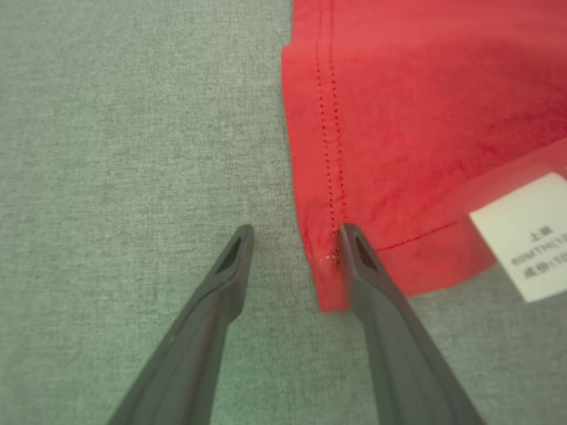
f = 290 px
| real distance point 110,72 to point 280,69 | 78 millimetres |
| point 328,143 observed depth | 118 millimetres |
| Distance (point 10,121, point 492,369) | 220 millimetres |
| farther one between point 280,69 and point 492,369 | point 280,69 |
